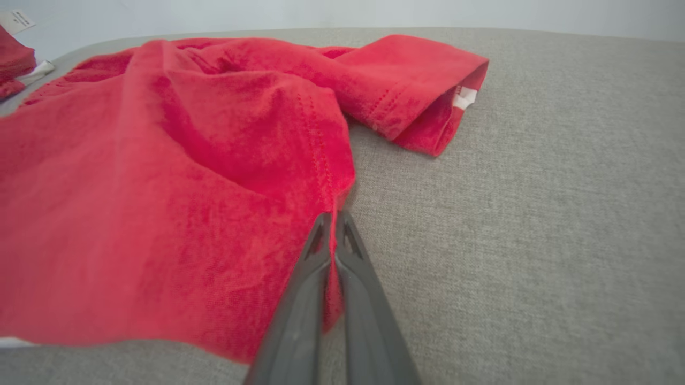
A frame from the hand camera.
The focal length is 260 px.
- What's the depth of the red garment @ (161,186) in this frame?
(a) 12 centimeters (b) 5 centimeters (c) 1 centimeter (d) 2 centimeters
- a
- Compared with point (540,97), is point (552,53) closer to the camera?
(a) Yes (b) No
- b
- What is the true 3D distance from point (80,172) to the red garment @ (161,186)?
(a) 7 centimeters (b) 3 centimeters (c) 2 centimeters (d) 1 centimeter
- a
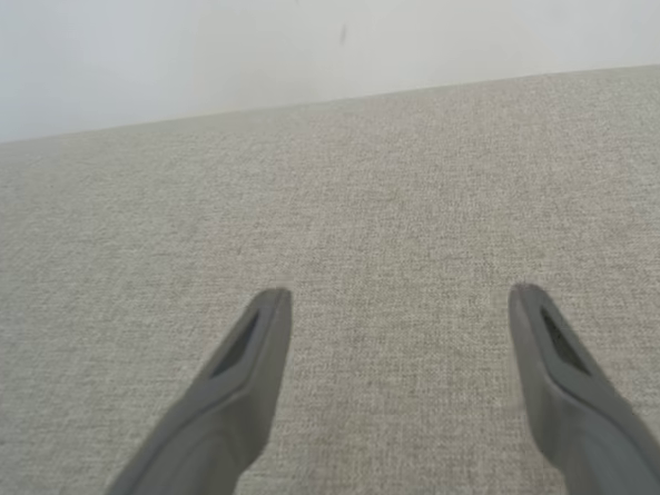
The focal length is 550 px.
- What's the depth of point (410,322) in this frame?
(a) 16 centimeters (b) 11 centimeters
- a
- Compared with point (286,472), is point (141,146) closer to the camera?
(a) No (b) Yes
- a
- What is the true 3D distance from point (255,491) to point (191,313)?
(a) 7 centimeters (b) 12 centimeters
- a
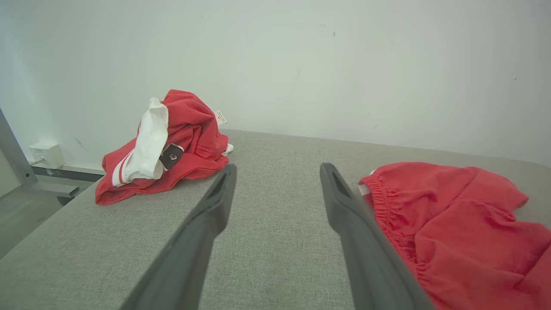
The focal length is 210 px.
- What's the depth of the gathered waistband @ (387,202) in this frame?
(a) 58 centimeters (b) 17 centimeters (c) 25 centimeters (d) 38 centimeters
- c
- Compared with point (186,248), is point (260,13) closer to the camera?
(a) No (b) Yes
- a
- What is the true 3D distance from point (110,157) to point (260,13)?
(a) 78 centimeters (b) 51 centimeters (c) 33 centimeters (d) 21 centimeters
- b
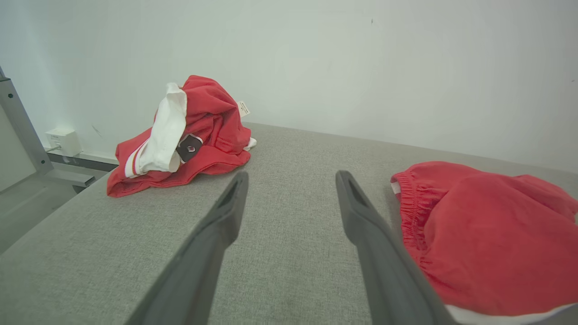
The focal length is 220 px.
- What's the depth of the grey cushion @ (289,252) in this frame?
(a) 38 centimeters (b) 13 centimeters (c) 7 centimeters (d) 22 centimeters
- d
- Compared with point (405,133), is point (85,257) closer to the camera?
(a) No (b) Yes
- b
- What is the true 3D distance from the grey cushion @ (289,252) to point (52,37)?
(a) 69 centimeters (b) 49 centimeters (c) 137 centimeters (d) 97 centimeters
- d
